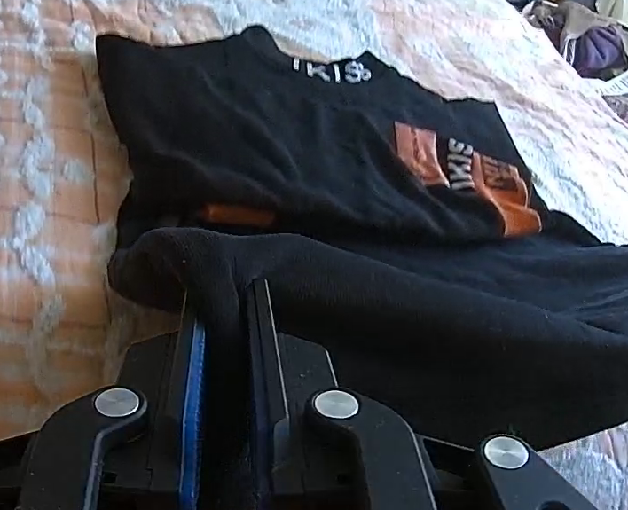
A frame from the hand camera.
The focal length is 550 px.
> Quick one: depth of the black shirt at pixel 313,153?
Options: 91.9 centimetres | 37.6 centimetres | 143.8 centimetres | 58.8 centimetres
37.6 centimetres
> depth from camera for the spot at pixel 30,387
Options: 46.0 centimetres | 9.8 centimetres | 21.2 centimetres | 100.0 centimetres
21.2 centimetres
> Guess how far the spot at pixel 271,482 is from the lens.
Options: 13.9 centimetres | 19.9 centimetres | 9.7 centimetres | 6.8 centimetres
6.8 centimetres
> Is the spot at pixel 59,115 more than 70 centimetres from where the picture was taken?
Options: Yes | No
No
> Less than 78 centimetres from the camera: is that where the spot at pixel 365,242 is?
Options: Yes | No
Yes
